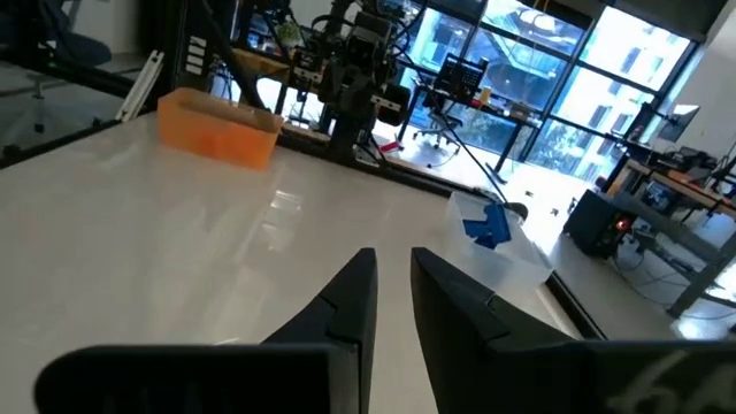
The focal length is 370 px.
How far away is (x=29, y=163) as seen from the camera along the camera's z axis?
0.426 meters

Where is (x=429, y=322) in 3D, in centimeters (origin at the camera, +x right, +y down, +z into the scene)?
(1.5, 2.8, 8.7)

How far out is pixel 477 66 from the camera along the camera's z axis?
374.1 centimetres

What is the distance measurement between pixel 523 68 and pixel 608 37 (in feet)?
3.217

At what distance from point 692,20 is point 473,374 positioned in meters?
5.664

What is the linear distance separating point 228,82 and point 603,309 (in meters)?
2.540

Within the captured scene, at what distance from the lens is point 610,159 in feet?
14.042

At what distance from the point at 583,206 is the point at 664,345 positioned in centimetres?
374.1

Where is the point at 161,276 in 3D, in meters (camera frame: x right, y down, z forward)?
(-0.186, 0.067, 0.338)

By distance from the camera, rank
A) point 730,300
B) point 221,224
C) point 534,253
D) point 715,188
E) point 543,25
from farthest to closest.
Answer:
1. point 543,25
2. point 715,188
3. point 730,300
4. point 534,253
5. point 221,224

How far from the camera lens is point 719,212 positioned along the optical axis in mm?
2456

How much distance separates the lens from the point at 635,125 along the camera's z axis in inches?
164.64

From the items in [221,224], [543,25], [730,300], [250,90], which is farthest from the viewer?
[543,25]

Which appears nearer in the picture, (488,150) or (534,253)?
(534,253)

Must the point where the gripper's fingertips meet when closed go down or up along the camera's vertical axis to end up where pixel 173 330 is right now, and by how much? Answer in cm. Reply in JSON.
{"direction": "down", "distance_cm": 8.2}

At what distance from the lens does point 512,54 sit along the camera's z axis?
4192 millimetres

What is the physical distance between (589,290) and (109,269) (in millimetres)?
2856

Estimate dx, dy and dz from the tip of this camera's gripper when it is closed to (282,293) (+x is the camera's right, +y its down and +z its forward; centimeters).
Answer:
(-9.3, 7.1, 26.1)

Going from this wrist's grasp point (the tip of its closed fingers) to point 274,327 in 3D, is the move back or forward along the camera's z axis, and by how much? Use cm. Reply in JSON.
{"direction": "forward", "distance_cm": 22.0}

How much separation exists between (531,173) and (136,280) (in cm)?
474.3

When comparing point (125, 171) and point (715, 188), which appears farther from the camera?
point (715, 188)

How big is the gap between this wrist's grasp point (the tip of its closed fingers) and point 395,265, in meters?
0.386

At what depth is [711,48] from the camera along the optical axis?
392.8cm

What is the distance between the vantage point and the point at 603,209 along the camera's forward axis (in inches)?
120.61

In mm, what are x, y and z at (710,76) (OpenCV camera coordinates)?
(3662, -1341, 3930)

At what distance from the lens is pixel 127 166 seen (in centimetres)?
49.1

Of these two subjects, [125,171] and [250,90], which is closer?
[125,171]
